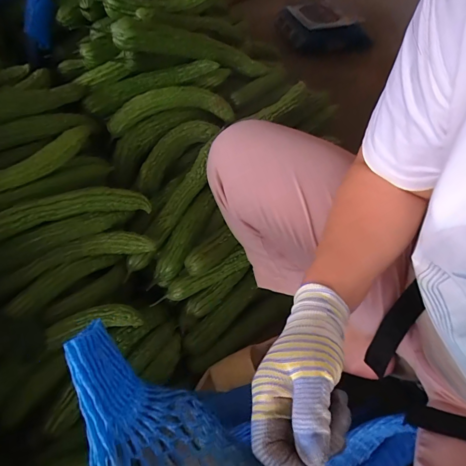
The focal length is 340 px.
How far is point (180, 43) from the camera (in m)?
0.63
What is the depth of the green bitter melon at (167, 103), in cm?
66.5
